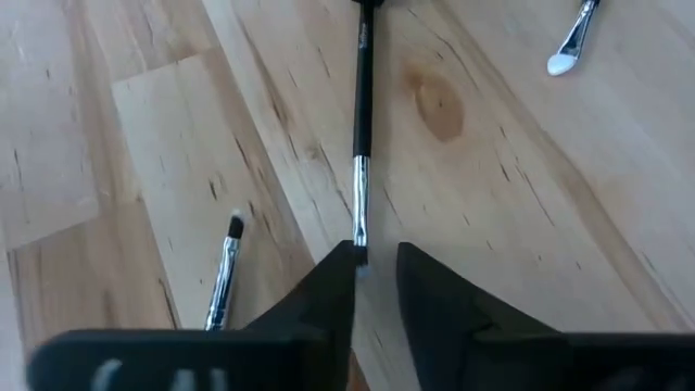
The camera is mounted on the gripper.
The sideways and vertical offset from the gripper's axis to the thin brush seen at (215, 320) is 5.0 cm left and 1.4 cm down.
